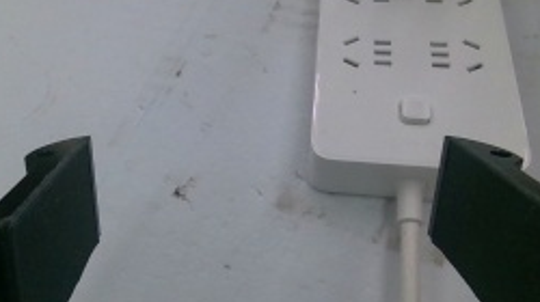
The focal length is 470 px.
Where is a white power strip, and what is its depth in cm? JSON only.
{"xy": [415, 70], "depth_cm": 21.1}
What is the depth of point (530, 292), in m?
0.078
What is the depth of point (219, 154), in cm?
23.7
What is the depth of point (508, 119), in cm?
19.3
